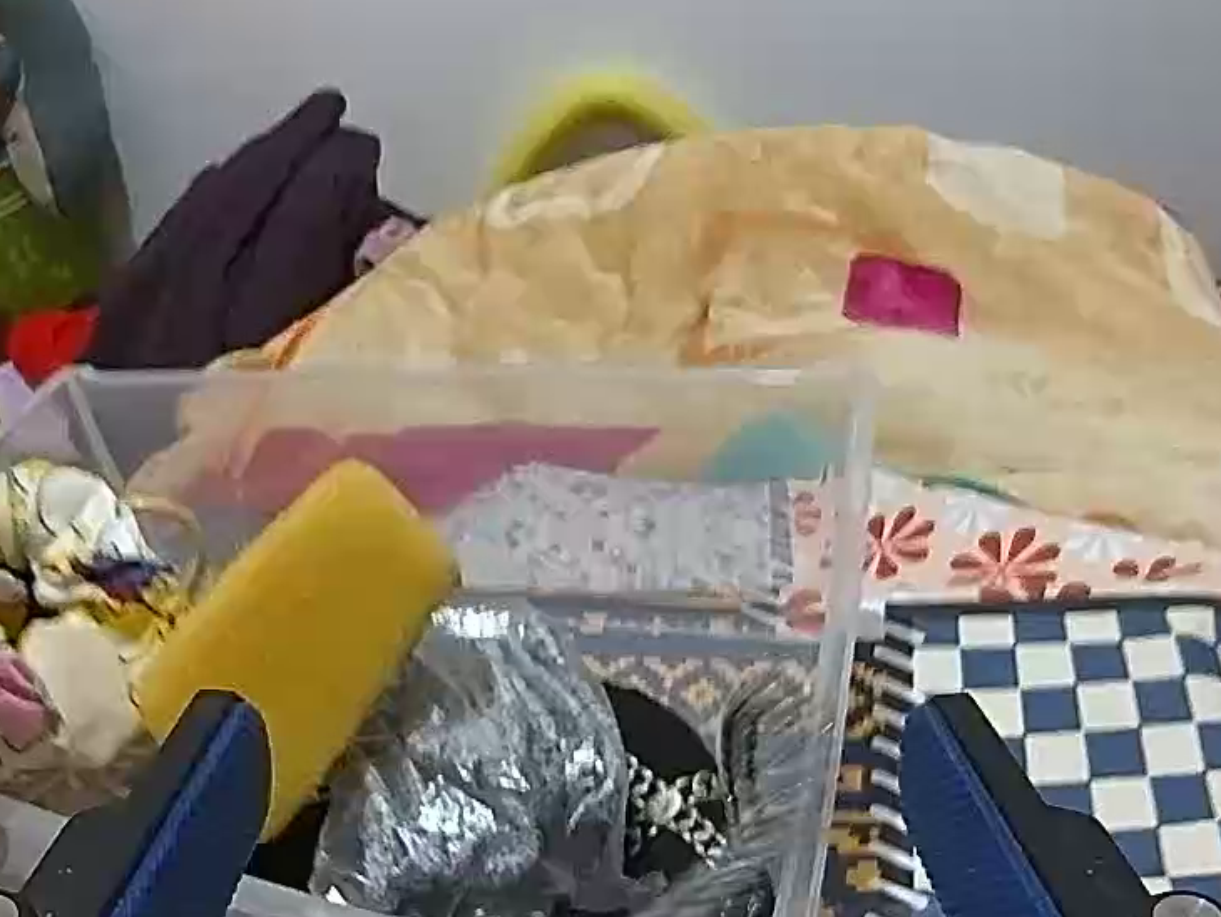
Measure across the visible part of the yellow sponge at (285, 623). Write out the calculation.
Actual span ≈ 3.6 cm
Edge pixels: (224, 567), (375, 704)
Span in the image = √((375 - 224)² + (704 - 567)²) = 204 px
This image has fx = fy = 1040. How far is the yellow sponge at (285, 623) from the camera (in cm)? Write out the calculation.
Depth = focal length · actual span / span in the image = 1040 · 3.6 / 204 = 18.4 cm
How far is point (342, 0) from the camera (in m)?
1.524
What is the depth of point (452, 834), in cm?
16.2
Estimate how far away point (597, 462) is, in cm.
27.4
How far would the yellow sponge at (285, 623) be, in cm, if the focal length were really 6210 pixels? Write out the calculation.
Depth = focal length · actual span / span in the image = 6210 · 3.6 / 204 = 109.6 cm
